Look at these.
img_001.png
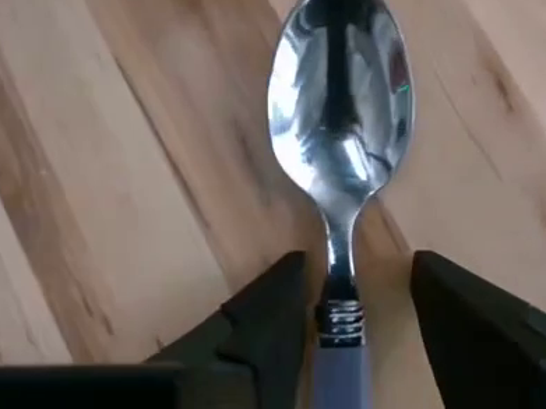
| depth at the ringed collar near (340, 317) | 9.9 cm. |
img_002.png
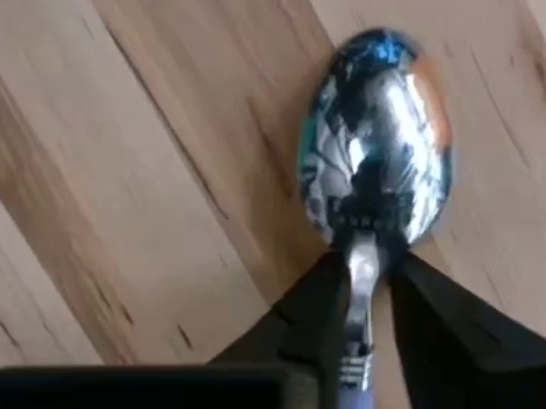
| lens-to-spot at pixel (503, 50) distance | 9.6 cm. |
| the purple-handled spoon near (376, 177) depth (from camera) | 9.0 cm. |
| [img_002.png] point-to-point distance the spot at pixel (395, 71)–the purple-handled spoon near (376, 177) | 2.2 cm. |
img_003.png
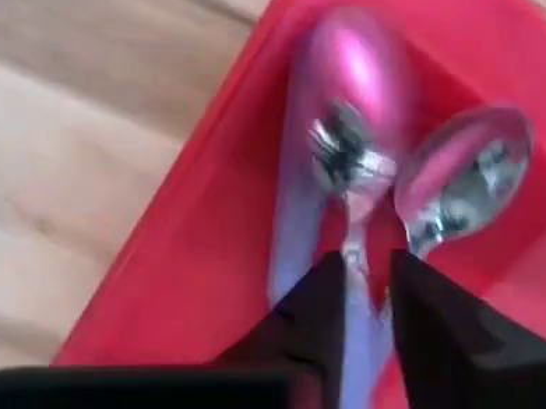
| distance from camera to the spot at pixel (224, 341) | 17.7 cm. |
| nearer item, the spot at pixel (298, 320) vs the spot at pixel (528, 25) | The spot at pixel (298, 320). |
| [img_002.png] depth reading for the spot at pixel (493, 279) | 10.4 cm. |
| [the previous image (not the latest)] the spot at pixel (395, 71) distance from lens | 8.8 cm. |
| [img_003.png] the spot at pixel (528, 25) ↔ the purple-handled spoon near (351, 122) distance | 6.0 cm. |
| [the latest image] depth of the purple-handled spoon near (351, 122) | 12.3 cm. |
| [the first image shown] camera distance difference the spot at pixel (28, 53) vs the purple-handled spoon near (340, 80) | 2.9 cm. |
